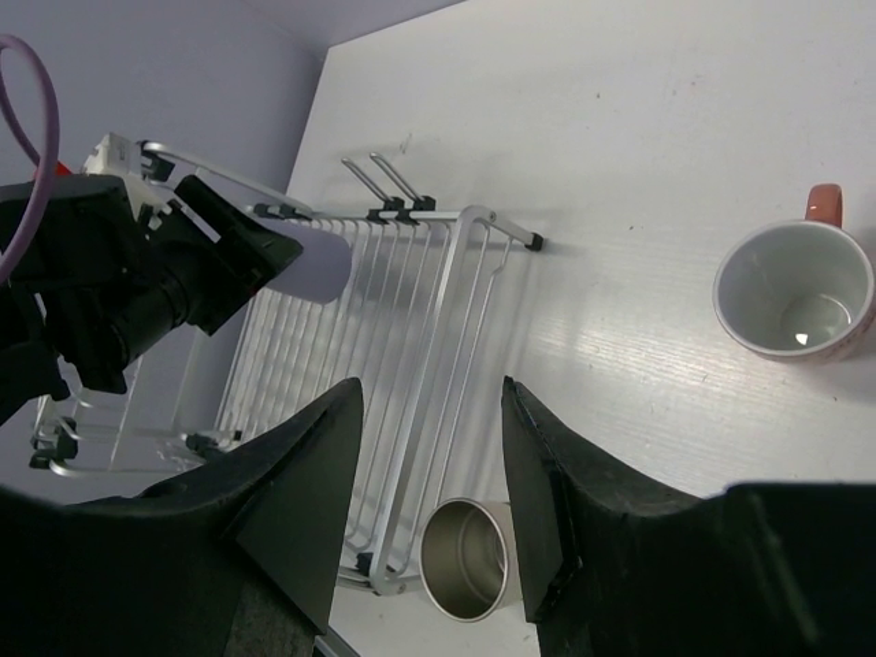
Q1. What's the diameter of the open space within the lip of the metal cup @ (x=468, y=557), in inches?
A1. approximately 2.8 inches

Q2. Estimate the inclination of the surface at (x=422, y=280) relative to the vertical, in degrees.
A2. approximately 89 deg

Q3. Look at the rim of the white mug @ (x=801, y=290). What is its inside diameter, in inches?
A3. approximately 2.4 inches

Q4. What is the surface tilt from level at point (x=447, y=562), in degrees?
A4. approximately 83 deg

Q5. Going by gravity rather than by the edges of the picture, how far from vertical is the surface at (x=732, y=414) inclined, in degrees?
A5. approximately 90 deg

